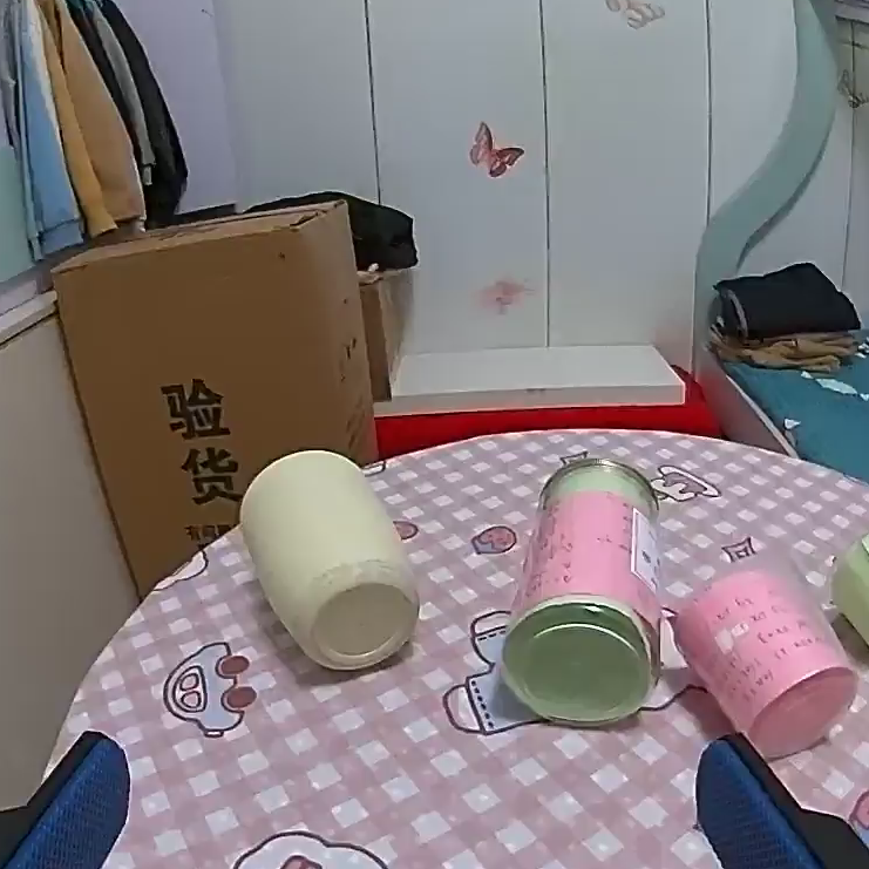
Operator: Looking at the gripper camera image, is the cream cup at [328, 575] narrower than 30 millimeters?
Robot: Nope.
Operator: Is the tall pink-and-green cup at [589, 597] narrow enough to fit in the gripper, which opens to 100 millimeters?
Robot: Yep.
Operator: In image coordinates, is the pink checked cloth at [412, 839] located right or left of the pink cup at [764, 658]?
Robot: Left.
